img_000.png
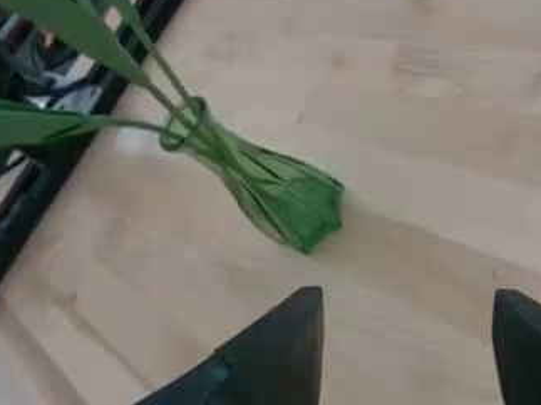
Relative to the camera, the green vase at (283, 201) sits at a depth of 36.1 cm.
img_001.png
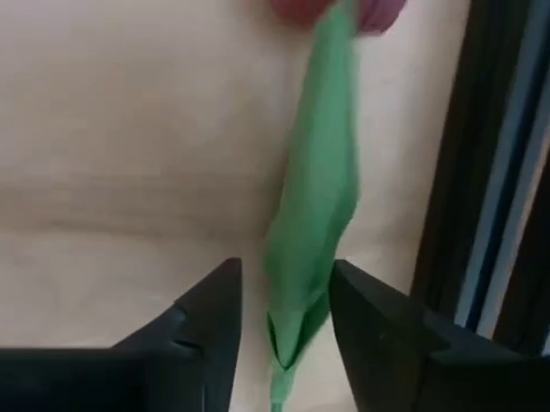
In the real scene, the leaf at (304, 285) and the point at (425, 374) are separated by 4.3 cm, point to point.
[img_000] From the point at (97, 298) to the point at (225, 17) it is 33.0 cm.
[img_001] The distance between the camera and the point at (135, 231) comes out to 9.9 cm.
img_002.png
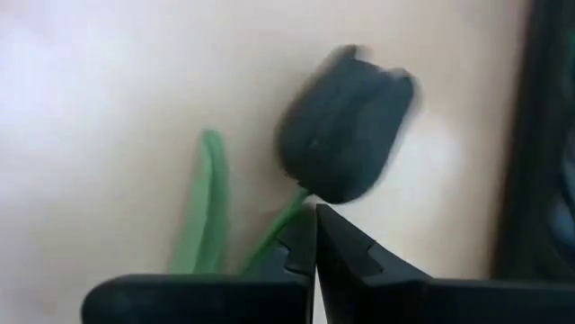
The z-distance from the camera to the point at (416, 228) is 13.2 cm.
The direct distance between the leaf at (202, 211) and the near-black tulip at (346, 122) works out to 5.7 cm.
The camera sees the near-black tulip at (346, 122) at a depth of 9.5 cm.
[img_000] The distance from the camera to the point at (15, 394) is 54.7 cm.
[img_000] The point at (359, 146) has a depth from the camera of 40.4 cm.
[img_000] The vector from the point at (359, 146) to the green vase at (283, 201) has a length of 8.3 cm.
